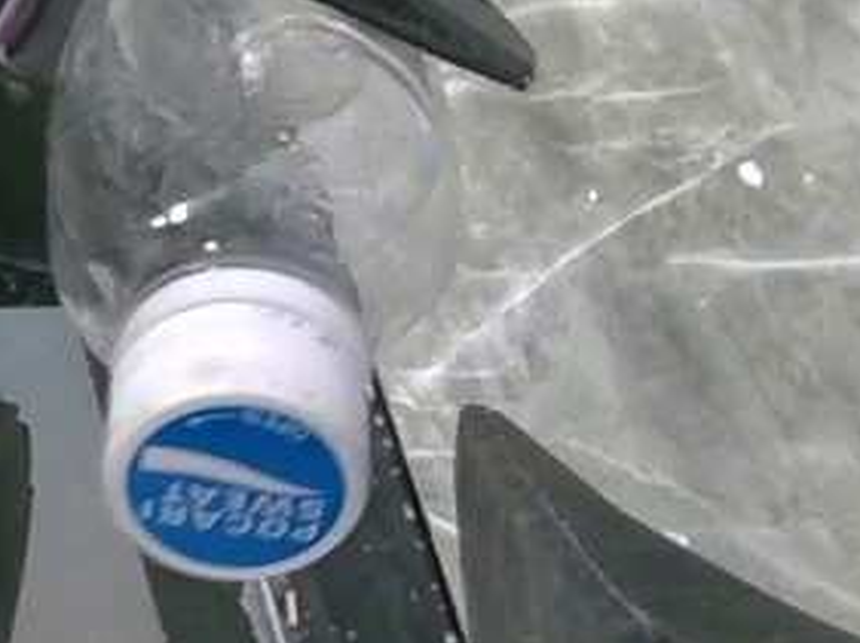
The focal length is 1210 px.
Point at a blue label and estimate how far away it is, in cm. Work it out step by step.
Pixel: (237, 485)
Edges: (129, 471), (341, 504)
Size in the image = sqrt((341 - 129)^2 + (504 - 471)^2) = 215 px
Actual size: about 2.3 cm
Depth = focal length * actual size / size in the image = 1210 * 2.3 / 215 = 12.9 cm
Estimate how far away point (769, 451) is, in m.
0.324
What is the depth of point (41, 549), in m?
0.481
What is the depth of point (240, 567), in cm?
13.8
